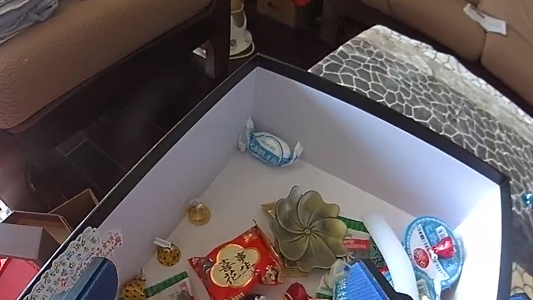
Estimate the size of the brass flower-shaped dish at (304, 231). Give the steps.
Actual span ≈ 8.2 cm
Edges: (295, 186), (320, 268)
Span in pixels = √((320 − 295)² + (268 − 186)²) = 86 px
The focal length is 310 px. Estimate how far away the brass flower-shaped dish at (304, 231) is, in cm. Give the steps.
Distance = focal length × actual span ÷ span in pixels = 310 × 8.2 ÷ 86 = 29.6 cm
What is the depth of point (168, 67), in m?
0.835
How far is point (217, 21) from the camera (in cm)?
90.4
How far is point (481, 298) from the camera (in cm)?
17.4
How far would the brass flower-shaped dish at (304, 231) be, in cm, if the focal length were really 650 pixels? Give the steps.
Distance = focal length × actual span ÷ span in pixels = 650 × 8.2 ÷ 86 = 62.0 cm
